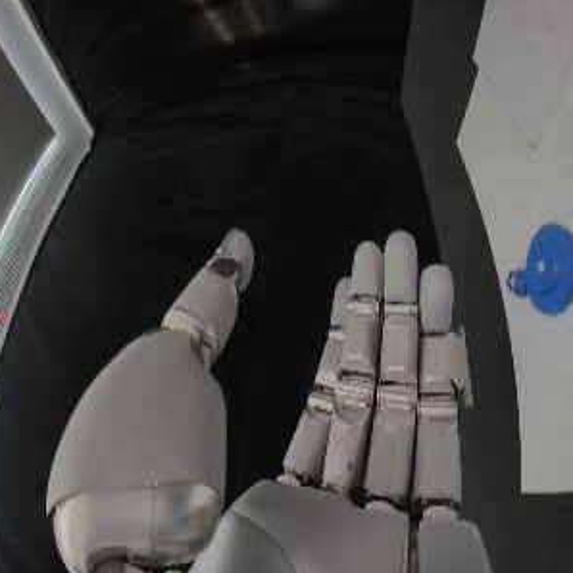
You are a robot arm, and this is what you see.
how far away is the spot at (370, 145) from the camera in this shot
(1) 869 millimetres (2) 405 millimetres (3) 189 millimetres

(1) 869 millimetres

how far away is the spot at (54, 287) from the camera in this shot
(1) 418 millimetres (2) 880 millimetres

(2) 880 millimetres

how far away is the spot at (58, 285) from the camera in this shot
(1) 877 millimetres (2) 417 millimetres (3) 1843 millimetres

(1) 877 millimetres

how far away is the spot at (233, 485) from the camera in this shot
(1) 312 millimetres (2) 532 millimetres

(2) 532 millimetres

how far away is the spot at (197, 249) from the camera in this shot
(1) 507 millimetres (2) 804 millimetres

(2) 804 millimetres

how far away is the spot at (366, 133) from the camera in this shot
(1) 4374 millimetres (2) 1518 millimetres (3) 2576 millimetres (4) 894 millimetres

(4) 894 millimetres

